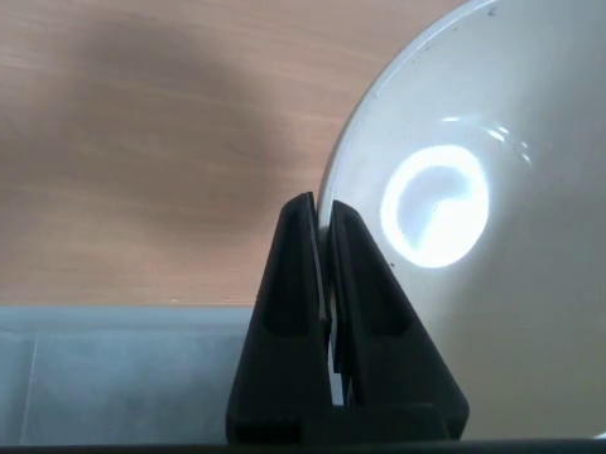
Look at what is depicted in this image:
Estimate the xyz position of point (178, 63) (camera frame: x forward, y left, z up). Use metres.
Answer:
(0.283, 0.087, 0.114)

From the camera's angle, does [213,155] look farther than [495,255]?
Yes

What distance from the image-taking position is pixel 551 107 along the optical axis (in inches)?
6.53

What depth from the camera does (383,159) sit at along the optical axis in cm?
16.2

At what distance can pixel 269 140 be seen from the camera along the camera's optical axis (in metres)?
0.29

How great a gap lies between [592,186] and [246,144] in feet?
0.65

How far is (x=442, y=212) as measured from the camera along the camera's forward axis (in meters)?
0.18

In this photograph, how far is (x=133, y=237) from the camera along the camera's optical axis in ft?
0.75

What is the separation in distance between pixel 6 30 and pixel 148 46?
82 mm

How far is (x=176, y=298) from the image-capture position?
0.23m

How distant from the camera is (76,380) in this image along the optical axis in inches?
32.23

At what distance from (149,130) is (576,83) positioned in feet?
0.73

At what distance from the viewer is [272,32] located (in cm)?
33.2

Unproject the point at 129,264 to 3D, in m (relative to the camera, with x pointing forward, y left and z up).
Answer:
(0.222, 0.096, -0.021)

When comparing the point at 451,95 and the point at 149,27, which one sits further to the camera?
the point at 149,27

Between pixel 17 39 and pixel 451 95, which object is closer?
pixel 451 95

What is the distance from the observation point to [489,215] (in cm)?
18.3

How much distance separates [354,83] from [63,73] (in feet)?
0.72

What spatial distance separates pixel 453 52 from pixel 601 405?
5.35 inches

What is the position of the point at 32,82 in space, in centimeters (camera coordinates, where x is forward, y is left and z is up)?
(23.4, 16.0, 8.6)

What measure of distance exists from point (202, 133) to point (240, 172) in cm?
3.6
